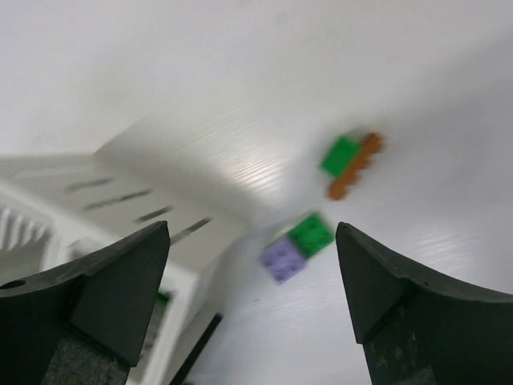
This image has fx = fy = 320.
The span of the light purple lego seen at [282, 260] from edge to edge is 3.2 centimetres.
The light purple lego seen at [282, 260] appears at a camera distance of 27.5 centimetres.
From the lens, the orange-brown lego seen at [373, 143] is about 24.8 centimetres away.
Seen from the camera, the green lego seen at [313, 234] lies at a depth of 28.5 centimetres.
